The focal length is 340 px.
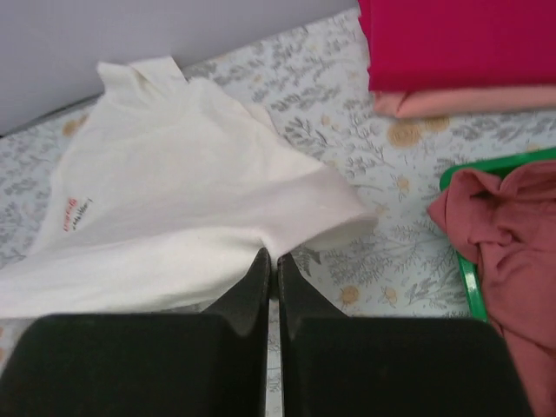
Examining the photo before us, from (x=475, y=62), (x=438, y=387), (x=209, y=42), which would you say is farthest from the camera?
(x=209, y=42)

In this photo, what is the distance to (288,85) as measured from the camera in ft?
1.686

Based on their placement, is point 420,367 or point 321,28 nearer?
point 420,367

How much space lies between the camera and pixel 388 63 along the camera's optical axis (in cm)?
37.7

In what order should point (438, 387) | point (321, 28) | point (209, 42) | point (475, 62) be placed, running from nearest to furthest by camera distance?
point (438, 387) → point (475, 62) → point (321, 28) → point (209, 42)

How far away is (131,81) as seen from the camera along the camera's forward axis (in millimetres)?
637

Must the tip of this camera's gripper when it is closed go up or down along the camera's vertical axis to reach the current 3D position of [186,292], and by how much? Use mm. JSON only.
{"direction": "down", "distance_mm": 23}

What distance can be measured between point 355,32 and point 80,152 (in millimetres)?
534

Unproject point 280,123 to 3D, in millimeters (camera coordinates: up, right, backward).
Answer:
(129, 3, -498)

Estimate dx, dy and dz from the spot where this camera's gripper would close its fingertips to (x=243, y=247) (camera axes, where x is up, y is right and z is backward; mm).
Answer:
(2, -16, -19)

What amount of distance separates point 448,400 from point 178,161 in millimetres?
556

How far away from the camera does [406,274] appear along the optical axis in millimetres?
374

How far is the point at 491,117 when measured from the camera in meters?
0.391

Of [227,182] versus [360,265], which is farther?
[227,182]

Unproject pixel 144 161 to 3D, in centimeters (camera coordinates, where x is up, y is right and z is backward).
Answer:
(8.7, -22.6, -57.5)

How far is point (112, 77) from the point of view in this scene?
2.123ft

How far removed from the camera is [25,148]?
72.7 centimetres

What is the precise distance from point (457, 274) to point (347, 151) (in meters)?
0.195

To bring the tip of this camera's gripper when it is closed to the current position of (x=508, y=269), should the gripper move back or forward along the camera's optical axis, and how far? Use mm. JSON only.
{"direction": "forward", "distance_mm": 150}

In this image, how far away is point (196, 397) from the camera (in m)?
0.031

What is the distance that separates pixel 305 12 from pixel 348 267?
408 mm

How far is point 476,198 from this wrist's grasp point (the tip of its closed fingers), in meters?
0.257

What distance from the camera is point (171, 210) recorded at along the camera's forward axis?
0.496 metres

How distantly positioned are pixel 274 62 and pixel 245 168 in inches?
7.45

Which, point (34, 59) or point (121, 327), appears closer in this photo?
point (121, 327)

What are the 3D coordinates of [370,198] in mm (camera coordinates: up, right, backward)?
(17, 112, -415)

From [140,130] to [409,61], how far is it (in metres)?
0.454
